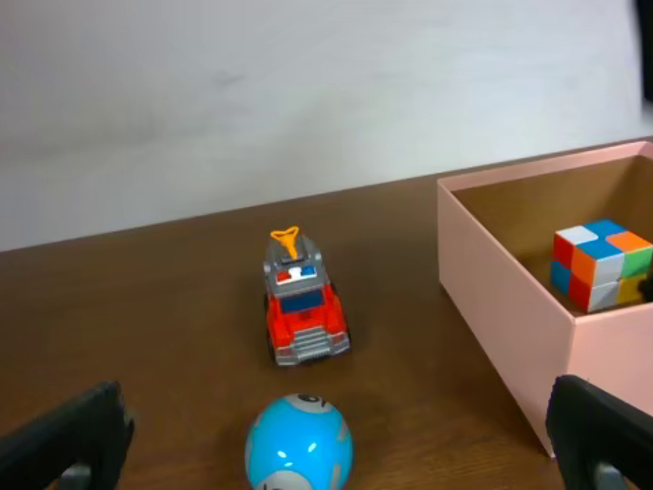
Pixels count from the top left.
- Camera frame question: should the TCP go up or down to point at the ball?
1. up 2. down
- 2
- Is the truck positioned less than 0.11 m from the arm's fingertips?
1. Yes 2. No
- 2
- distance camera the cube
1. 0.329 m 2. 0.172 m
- 1
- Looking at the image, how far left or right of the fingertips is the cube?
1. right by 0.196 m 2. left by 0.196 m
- 1
